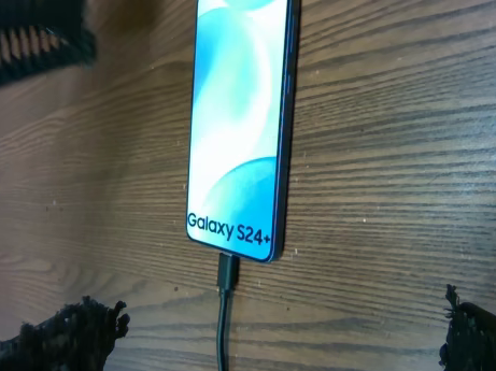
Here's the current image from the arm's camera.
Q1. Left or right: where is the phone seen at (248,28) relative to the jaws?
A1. Left.

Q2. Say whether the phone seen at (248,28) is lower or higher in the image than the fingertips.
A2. Higher.

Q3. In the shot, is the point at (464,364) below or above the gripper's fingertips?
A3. Below.

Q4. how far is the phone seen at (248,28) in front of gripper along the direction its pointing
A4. 14.0 centimeters.

